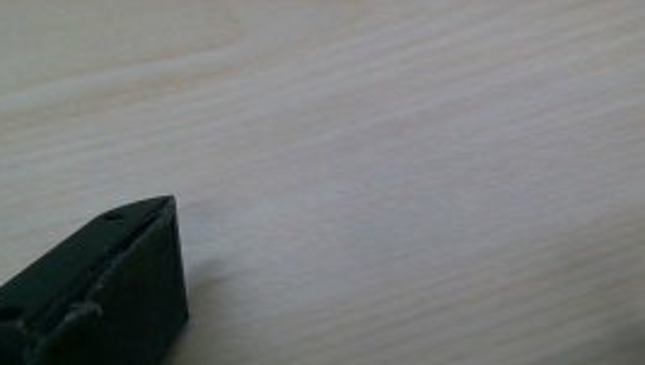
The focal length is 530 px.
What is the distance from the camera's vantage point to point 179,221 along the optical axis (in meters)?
0.115

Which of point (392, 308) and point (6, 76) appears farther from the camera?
point (6, 76)

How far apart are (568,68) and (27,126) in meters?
0.128

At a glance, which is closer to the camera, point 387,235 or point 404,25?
point 387,235

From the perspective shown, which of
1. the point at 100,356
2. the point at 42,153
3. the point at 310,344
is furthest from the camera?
the point at 42,153

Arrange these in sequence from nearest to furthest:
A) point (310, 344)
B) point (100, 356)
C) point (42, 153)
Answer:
point (100, 356), point (310, 344), point (42, 153)

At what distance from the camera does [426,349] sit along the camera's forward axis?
3.95 inches

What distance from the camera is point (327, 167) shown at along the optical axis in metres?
0.118

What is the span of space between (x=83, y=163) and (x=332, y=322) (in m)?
0.065

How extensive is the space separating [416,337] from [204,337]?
41 mm

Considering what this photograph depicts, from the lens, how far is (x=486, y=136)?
0.391ft

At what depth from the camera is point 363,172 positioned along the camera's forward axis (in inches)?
4.62

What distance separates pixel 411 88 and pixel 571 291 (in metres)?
0.059

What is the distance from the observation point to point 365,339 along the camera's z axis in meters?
0.102

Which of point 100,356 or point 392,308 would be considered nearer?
point 100,356

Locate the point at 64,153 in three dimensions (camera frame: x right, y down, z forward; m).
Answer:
(-0.056, -0.006, 0.123)

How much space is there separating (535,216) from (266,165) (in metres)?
0.060

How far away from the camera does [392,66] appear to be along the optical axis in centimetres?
12.9

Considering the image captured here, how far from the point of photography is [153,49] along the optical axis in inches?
5.28

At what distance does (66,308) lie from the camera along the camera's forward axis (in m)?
0.066

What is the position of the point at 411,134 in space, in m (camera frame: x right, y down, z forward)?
(0.021, -0.011, 0.121)

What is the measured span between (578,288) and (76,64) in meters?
0.126

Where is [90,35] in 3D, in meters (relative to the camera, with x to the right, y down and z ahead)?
(-0.056, -0.036, 0.137)
